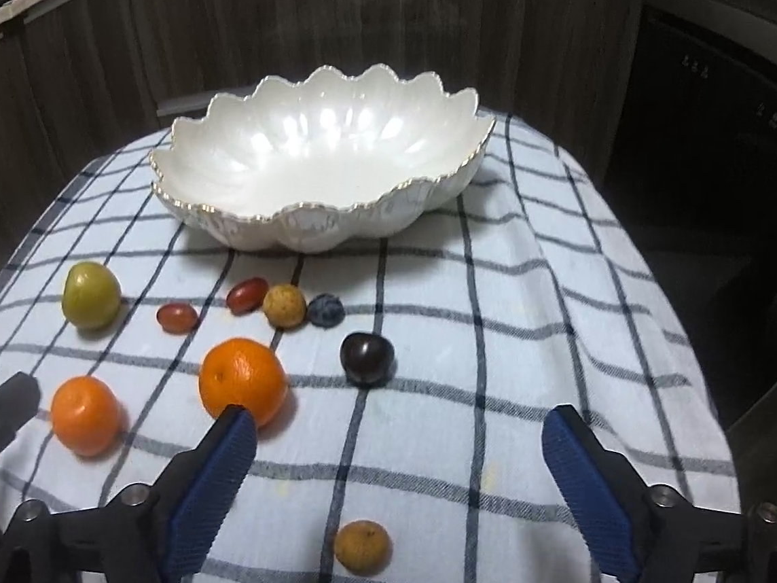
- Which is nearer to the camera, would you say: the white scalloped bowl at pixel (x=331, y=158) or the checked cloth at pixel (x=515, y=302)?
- The checked cloth
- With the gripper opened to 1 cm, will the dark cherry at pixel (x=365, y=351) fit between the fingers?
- No
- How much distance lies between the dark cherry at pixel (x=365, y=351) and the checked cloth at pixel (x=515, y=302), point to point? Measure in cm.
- 10 cm
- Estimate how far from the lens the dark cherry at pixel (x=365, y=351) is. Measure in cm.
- 21 cm
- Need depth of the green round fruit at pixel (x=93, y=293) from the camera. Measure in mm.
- 225 mm
